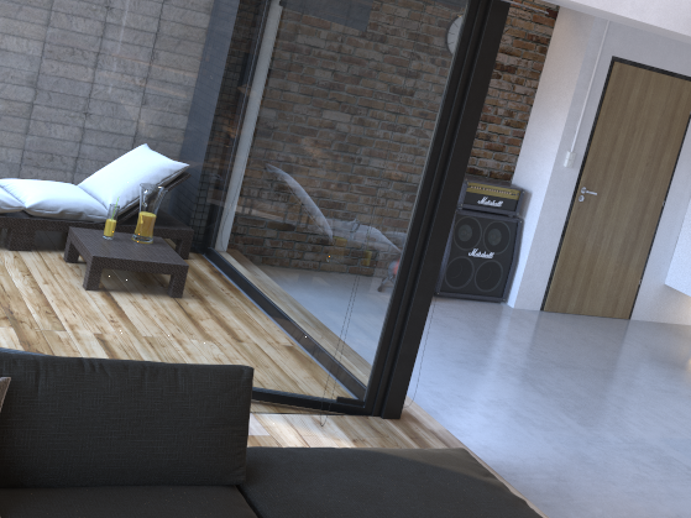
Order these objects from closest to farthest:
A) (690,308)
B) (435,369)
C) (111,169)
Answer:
(111,169) < (435,369) < (690,308)

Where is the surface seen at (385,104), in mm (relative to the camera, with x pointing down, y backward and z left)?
(-682, -4816, -175)

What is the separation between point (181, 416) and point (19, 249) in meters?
1.82

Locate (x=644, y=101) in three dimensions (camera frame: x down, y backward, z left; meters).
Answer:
(-1.27, -8.66, -2.41)

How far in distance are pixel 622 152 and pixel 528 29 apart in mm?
1262

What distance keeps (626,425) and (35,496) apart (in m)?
4.35

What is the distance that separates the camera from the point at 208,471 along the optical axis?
10.8 feet

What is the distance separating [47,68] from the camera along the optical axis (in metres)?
4.55

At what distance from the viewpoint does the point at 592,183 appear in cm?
868

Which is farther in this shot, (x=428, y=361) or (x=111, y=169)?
(x=428, y=361)

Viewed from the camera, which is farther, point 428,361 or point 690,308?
point 690,308

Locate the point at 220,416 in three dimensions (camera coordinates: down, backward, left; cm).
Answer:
(46, -330, 37)

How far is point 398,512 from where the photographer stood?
3.38 m

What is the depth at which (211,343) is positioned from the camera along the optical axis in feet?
16.3

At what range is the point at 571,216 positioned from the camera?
870 cm

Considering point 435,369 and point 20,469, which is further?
point 435,369

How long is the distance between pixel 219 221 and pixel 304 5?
1006 mm

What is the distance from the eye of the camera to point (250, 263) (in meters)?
4.91

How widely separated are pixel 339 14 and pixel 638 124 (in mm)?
4687

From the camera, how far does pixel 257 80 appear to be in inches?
185

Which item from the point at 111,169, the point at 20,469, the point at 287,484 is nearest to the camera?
the point at 20,469

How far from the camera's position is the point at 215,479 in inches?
130

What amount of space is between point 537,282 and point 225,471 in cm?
578
